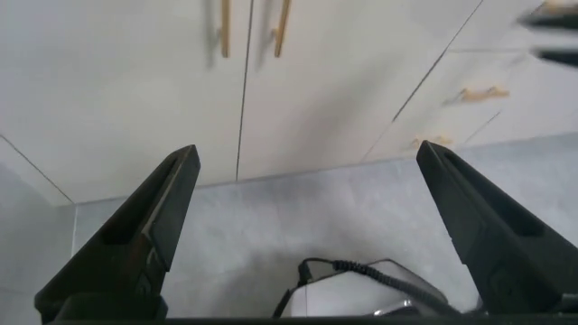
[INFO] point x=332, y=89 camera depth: 0.594m
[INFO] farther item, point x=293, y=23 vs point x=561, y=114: Point x=561, y=114
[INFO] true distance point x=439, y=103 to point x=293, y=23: 0.492m
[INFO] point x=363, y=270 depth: 0.639m
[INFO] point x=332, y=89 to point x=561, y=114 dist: 1.002m
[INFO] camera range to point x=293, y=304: 0.576m
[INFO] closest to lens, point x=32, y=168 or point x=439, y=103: Point x=32, y=168
